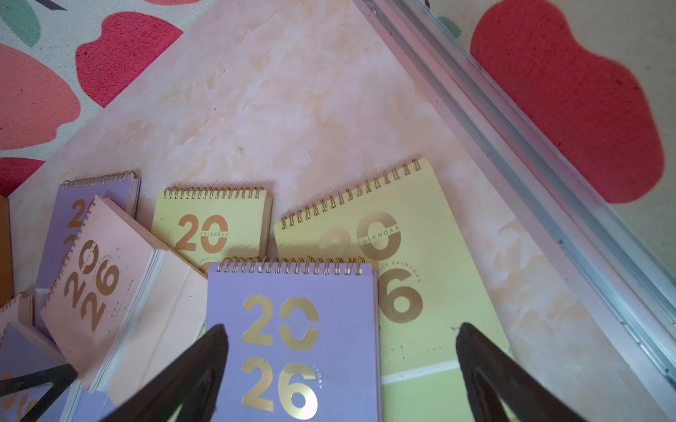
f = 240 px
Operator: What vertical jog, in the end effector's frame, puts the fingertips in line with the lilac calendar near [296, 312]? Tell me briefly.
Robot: Move the gripper 7.4 centimetres down.
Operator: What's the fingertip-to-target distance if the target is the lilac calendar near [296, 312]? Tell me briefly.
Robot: Looks like 11.1 centimetres.
